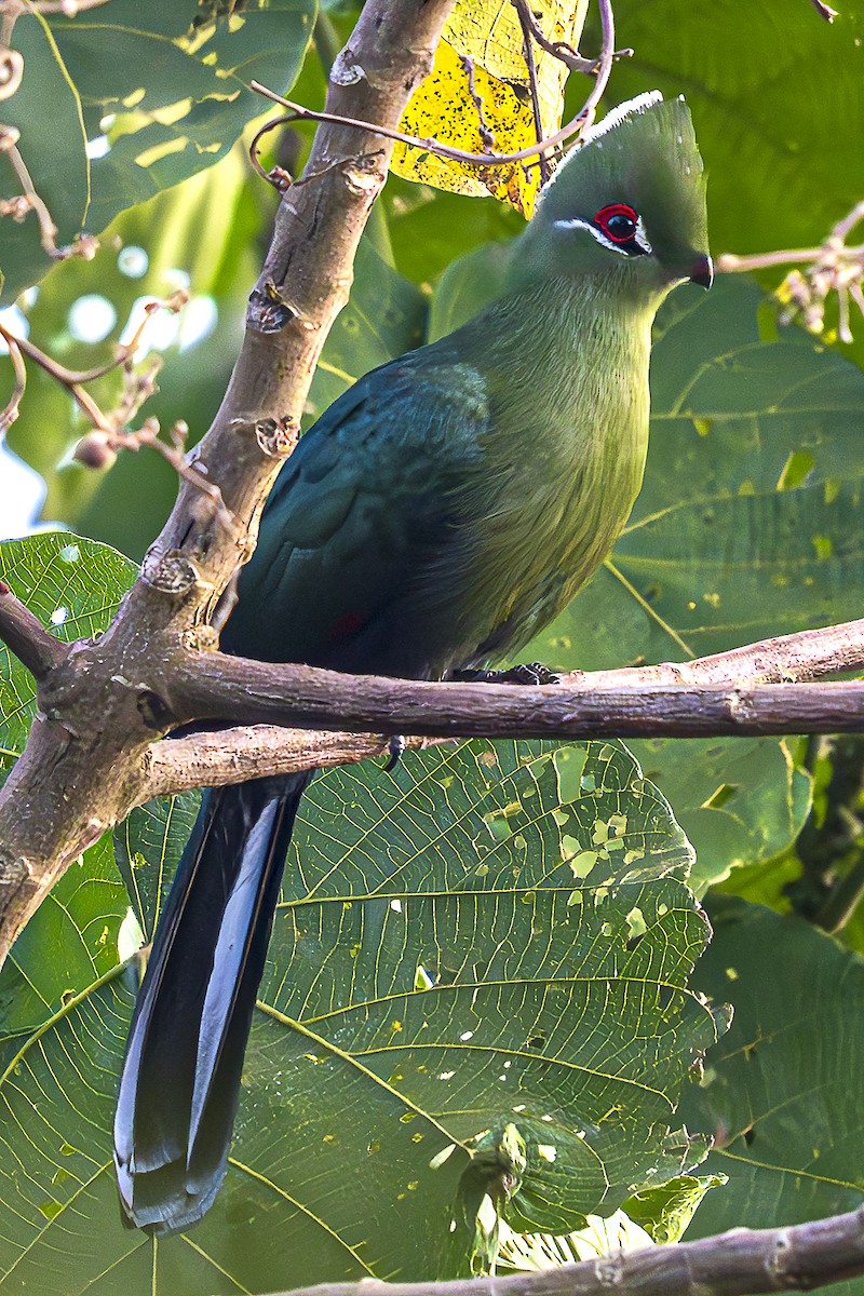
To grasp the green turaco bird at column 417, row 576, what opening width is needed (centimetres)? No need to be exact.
10 cm
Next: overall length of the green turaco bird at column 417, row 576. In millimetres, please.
420 mm
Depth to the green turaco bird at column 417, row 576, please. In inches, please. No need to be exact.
26 in
